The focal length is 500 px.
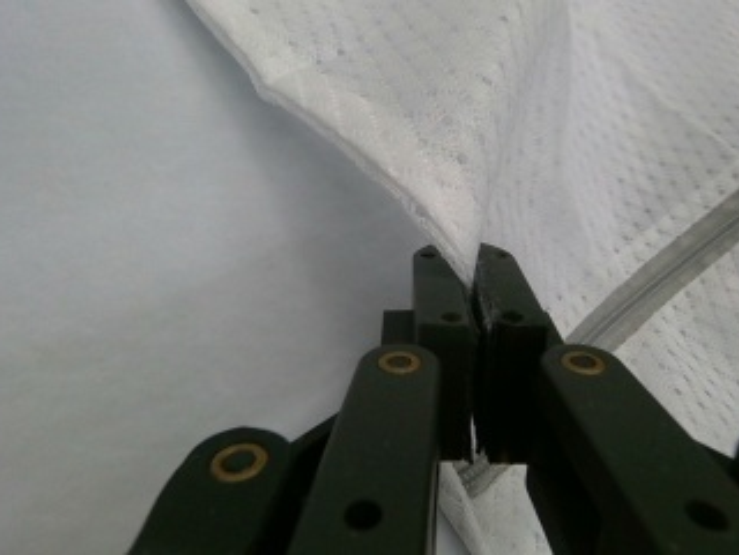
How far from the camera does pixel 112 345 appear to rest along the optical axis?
10.0cm

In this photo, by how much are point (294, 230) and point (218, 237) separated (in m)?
0.018

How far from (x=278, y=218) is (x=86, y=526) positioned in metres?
0.071

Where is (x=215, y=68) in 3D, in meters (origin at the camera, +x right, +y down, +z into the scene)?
(-0.031, -0.043, 0.105)

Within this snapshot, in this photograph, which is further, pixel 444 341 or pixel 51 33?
pixel 51 33

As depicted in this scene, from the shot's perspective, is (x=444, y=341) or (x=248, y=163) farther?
(x=248, y=163)

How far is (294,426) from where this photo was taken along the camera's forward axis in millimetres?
110

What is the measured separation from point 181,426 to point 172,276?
1.20 inches

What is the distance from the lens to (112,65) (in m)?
0.111

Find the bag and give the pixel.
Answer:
(661, 128)

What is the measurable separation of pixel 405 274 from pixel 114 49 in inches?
3.18

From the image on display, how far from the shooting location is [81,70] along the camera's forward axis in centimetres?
10.8

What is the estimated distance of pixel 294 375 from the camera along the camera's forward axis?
113 millimetres

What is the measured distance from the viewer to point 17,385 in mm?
93

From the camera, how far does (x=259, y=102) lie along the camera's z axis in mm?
111

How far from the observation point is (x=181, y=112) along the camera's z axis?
117 millimetres

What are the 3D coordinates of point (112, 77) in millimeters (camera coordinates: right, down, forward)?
(-55, -43, 111)
